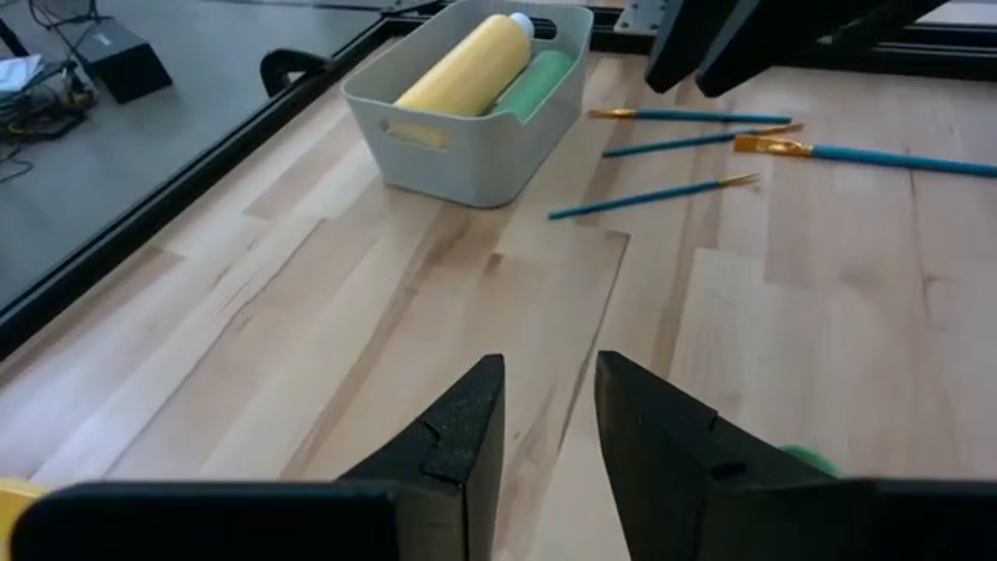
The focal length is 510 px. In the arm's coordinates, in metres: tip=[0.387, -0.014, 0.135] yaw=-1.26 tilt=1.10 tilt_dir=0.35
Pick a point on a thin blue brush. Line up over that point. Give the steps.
Thin blue brush: pixel (676, 192)
Where the gripper would land: below the image
Offset right in the image ≈ 0.108 m
Offset up in the image ≈ 0.248 m
Image right, in the arm's axes = (cos(yaw), sin(yaw)) = (cos(-1.26), sin(-1.26)) = (0.306, -0.952)
Image up, in the arm's axes = (-sin(yaw), cos(yaw)) = (0.952, 0.306)
Move = offset right × image right + offset up × image up = 0.108 × (0.306, -0.952) + 0.248 × (0.952, 0.306) = (0.269, -0.027) m
Goal = tip + move = (0.387, -0.014) + (0.269, -0.027) = (0.656, -0.041) m
Length of the move = √(0.269² + (-0.027)²) = 0.270 m
Lined up to begin with (within 0.02 m)? 0.270 ≥ 0.02, so no
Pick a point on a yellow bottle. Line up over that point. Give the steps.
Yellow bottle: pixel (472, 75)
Where the gripper would land: below the image
Offset right in the image ≈ -0.040 m
Offset up in the image ≈ 0.313 m
Image right, in the arm's axes = (cos(yaw), sin(yaw)) = (cos(-1.26), sin(-1.26)) = (0.306, -0.952)
Image up, in the arm's axes = (-sin(yaw), cos(yaw)) = (0.952, 0.306)
Move = offset right × image right + offset up × image up = -0.040 × (0.306, -0.952) + 0.313 × (0.952, 0.306) = (0.286, 0.134) m
Goal = tip + move = (0.387, -0.014) + (0.286, 0.134) = (0.673, 0.120) m
Length of the move = √(0.286² + 0.134²) = 0.316 m
Lined up to begin with (within 0.02 m)? 0.316 ≥ 0.02, so no
